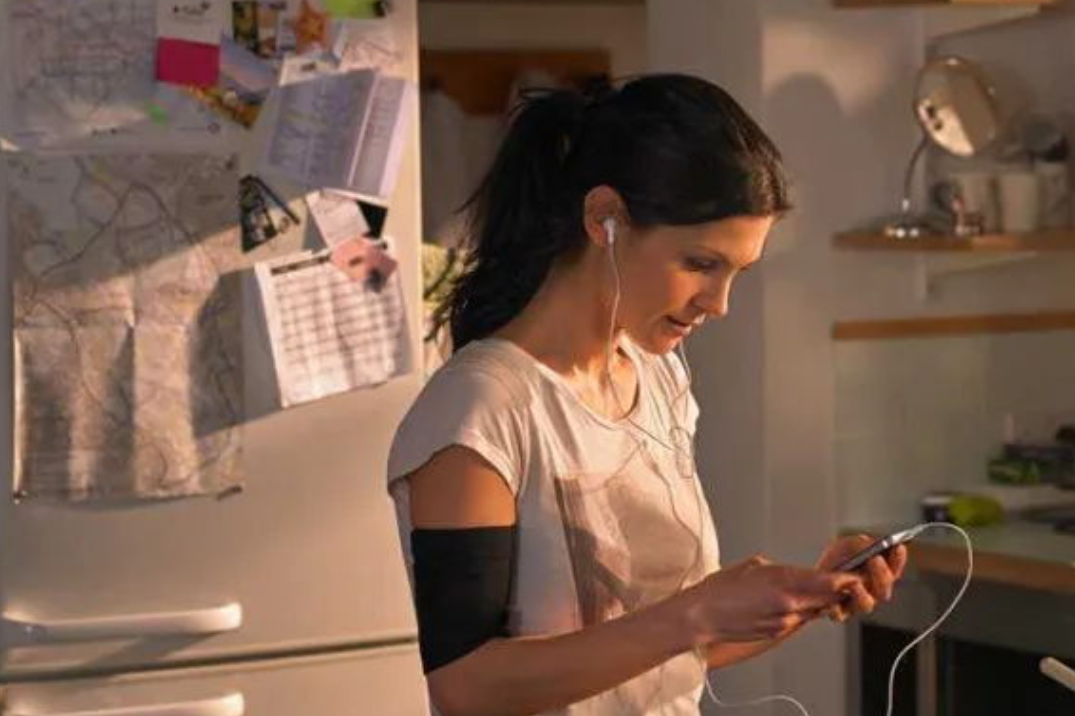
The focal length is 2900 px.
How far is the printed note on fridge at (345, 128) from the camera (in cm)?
389.6
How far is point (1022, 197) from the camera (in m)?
4.605
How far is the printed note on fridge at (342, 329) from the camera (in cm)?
390.8
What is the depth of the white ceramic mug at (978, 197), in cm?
459.4
